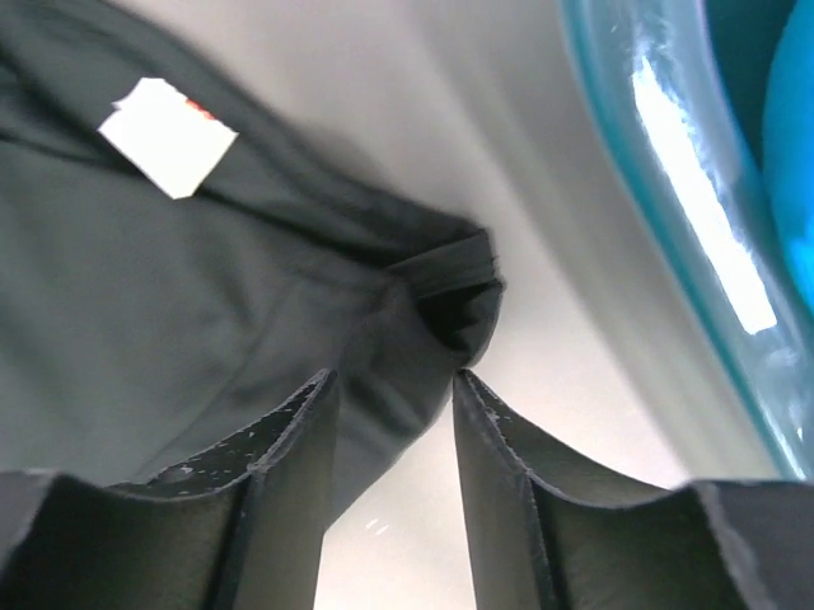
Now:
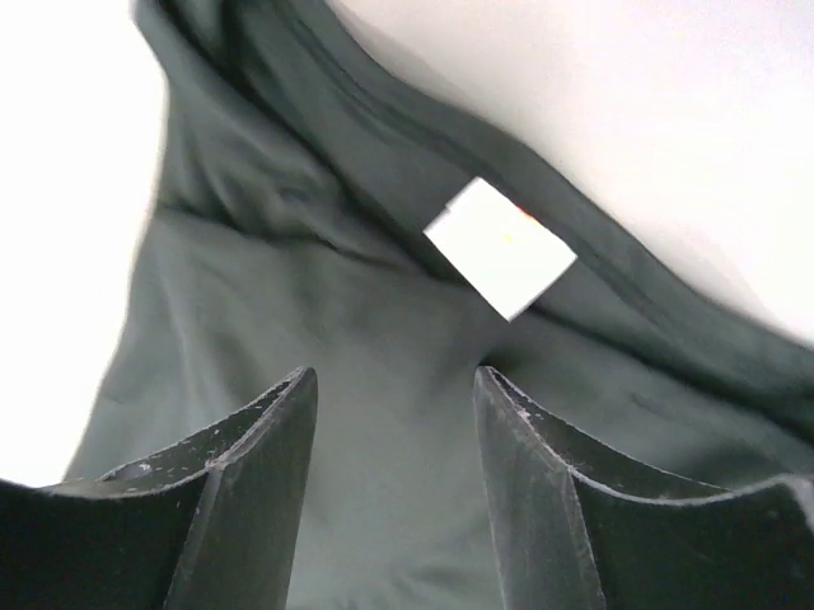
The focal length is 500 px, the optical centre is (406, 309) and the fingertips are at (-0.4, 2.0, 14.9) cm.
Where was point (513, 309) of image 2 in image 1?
[184, 192]
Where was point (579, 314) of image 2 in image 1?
[240, 194]
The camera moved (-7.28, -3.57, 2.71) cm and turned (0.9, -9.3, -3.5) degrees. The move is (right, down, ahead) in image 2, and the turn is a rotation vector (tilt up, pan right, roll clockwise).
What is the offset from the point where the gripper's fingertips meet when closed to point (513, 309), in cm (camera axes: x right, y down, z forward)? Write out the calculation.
Same point in image 1: (184, 192)
Lens distortion: small
Corrected for the turn = (184, 192) rotated by (-0.9, 9.3, 3.5) degrees = (283, 196)
Shift in x = 283 - 513 = -230 px
Pixels from centre = 283 - 406 = -123 px
Depth = (focal length * move right - pixels from centre * move ahead) / shift = (500 * (-7.28) - (-123) * 2.71) / (-230) = (-3640 - (-333.33)) / (-230) = -3306.67 / (-230) = 14.4 cm
Right of the camera = (x - centre x) * depth / focal length = (513 - 406) * 14.4 / 500 = 3.1 cm
Down from the camera = (y - centre y) * depth / focal length = (309 - 309) * 14.4 / 500 = 0.0 cm
From the fingertips = (right, down, depth) - fingertips = (3.1, 0.0, 14.4) - (-0.4, 2.0, 14.9) = (3.5, -2.0, -0.5) cm
Between the fingers? maybe
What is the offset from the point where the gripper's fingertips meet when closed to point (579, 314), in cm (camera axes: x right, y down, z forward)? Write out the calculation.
Same point in image 1: (240, 194)
Lens distortion: small
Corrected for the turn = (240, 194) rotated by (-0.9, 9.3, 3.5) degrees = (333, 199)
Shift in x = 333 - 579 = -246 px
Pixels from centre = 333 - 406 = -73 px
Depth = (focal length * move right - pixels from centre * move ahead) / shift = (500 * (-7.28) - (-73) * 2.71) / (-246) = (-3640 - (-197.83)) / (-246) = -3442.17 / (-246) = 14.0 cm
Right of the camera = (x - centre x) * depth / focal length = (579 - 406) * 14.0 / 500 = 4.8 cm
Down from the camera = (y - centre y) * depth / focal length = (314 - 309) * 14.0 / 500 = 0.1 cm
From the fingertips = (right, down, depth) - fingertips = (4.8, 0.1, 14.0) - (-0.4, 2.0, 14.9) = (5.2, -1.9, -0.9) cm
Between the fingers? no
